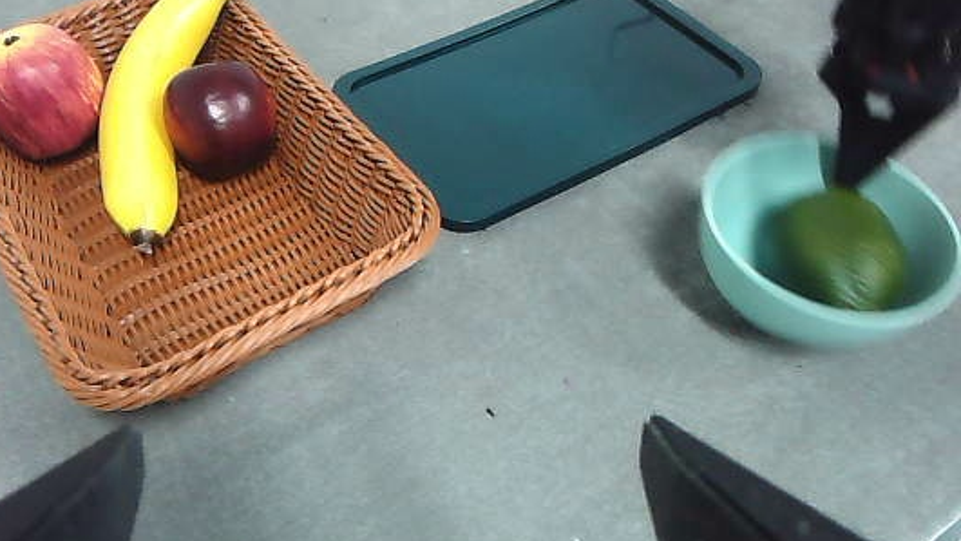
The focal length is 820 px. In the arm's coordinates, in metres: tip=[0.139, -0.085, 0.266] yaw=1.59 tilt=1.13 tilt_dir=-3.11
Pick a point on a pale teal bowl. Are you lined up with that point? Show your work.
Pale teal bowl: pixel (733, 256)
Going straight down, the gripper lands: below the picture
Offset right in the picture ≈ 0.157 m
Offset up in the picture ≈ 0.213 m
Picture right, in the arm's axes = (cos(yaw), sin(yaw)) = (cos(1.59), sin(1.59)) = (-0.019, 1.000)
Picture up, in the arm's axes = (-sin(yaw), cos(yaw)) = (-1.000, -0.019)
Move = offset right · picture right + offset up · picture up = 0.157 · (-0.019, 1.000) + 0.213 · (-1.000, -0.019) = (-0.216, 0.153) m
Goal = tip + move = (0.139, -0.085) + (-0.216, 0.153) = (-0.077, 0.068) m
Length of the move = √((-0.216)² + 0.153²) = 0.265 m
Lined up (within 0.02 m)? 0.265 ≥ 0.02, so no
